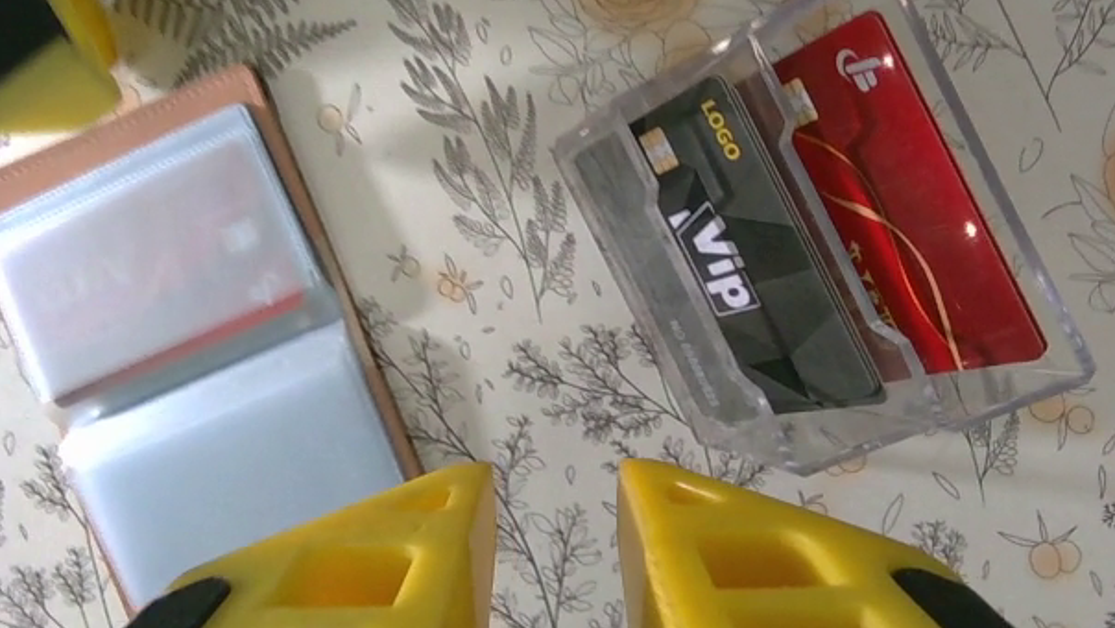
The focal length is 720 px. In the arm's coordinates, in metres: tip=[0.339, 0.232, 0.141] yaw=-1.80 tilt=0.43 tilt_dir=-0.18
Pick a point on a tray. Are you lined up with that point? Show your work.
Tray: at (802, 449)
Where the gripper would land: (562, 334)
Error right in the image ≈ 0.061 m
Error up in the image ≈ -0.026 m
Image right, in the arm's axes = (cos(yaw), sin(yaw)) = (cos(-1.80), sin(-1.80)) = (-0.227, -0.974)
Image up, in the arm's axes = (-sin(yaw), cos(yaw)) = (0.974, -0.227)
Move = error right · image right + error up · image up = 0.061 · (-0.227, -0.974) + (-0.026) · (0.974, -0.227) = (-0.039, -0.054) m
Target = tip + move = (0.339, 0.232) + (-0.039, -0.054) = (0.300, 0.178) m
Length of the move = √((-0.039)² + (-0.054)²) = 0.067 m
Lined up (within 0.02 m)? 0.067 ≥ 0.02, so no
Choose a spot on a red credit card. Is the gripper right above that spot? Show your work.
Red credit card: at (912, 204)
Where the gripper would land: (562, 334)
Error right in the image ≈ 0.082 m
Error up in the image ≈ 0.037 m
Image right, in the arm's axes = (cos(yaw), sin(yaw)) = (cos(-1.80), sin(-1.80)) = (-0.227, -0.974)
Image up, in the arm's axes = (-sin(yaw), cos(yaw)) = (0.974, -0.227)
Move = error right · image right + error up · image up = 0.082 · (-0.227, -0.974) + 0.037 · (0.974, -0.227) = (0.017, -0.088) m
Target = tip + move = (0.339, 0.232) + (0.017, -0.088) = (0.356, 0.144) m
Length of the move = √(0.017² + (-0.088)²) = 0.090 m
Lined up (within 0.02 m)? 0.090 ≥ 0.02, so no
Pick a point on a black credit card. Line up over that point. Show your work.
Black credit card: at (746, 266)
Where the gripper would land: (562, 334)
Error right in the image ≈ 0.047 m
Error up in the image ≈ 0.022 m
Image right, in the arm's axes = (cos(yaw), sin(yaw)) = (cos(-1.80), sin(-1.80)) = (-0.227, -0.974)
Image up, in the arm's axes = (-sin(yaw), cos(yaw)) = (0.974, -0.227)
Move = error right · image right + error up · image up = 0.047 · (-0.227, -0.974) + 0.022 · (0.974, -0.227) = (0.011, -0.051) m
Target = tip + move = (0.339, 0.232) + (0.011, -0.051) = (0.350, 0.181) m
Length of the move = √(0.011² + (-0.051)²) = 0.052 m
Lined up before the move (within 0.02 m)? 0.052 ≥ 0.02, so no
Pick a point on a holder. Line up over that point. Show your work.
Holder: at (157, 335)
Where the gripper would land: (562, 334)
Error right in the image ≈ -0.123 m
Error up in the image ≈ 0.002 m
Image right, in the arm's axes = (cos(yaw), sin(yaw)) = (cos(-1.80), sin(-1.80)) = (-0.227, -0.974)
Image up, in the arm's axes = (-sin(yaw), cos(yaw)) = (0.974, -0.227)
Move = error right · image right + error up · image up = -0.123 · (-0.227, -0.974) + 0.002 · (0.974, -0.227) = (0.030, 0.119) m
Target = tip + move = (0.339, 0.232) + (0.030, 0.119) = (0.369, 0.351) m
Length of the move = √(0.030² + 0.119²) = 0.123 m
Lined up before the move (within 0.02 m)? 0.123 ≥ 0.02, so no
